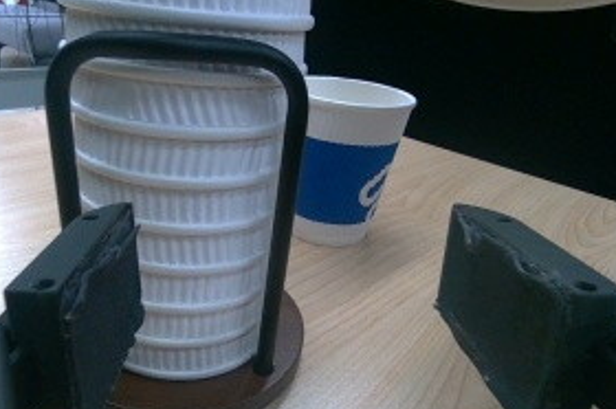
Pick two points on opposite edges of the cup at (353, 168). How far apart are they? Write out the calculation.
True span: about 10.8 cm
Edges: (347, 244), (361, 82)
Apparent span = sqrt((361 - 347)^2 + (244 - 82)^2) = 163 px
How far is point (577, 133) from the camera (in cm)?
55.7
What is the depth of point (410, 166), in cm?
45.5
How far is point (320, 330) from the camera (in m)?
0.23
